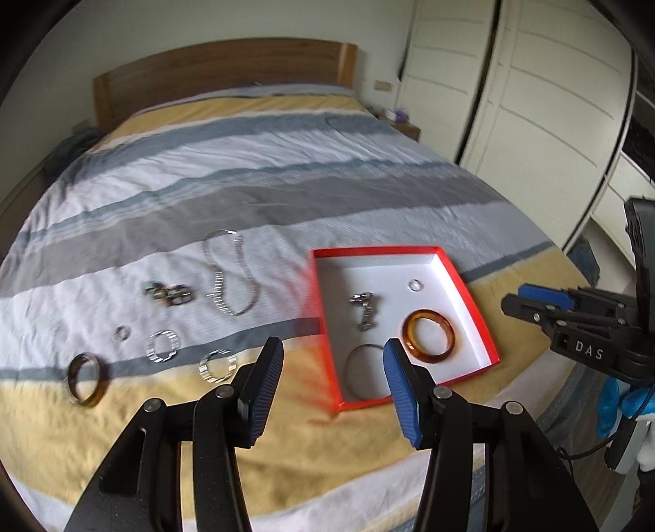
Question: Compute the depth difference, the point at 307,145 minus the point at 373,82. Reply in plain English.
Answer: Something like -33.3 inches.

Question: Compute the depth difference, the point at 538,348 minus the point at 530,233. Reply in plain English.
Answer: Something like -9.8 inches.

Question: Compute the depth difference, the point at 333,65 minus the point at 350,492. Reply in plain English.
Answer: Something like 44.6 inches.

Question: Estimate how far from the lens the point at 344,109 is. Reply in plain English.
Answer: The depth is 46.0 inches.

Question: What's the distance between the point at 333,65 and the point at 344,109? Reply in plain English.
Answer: About 23.1 inches.

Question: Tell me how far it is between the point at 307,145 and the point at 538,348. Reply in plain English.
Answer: The distance is about 30.7 inches.

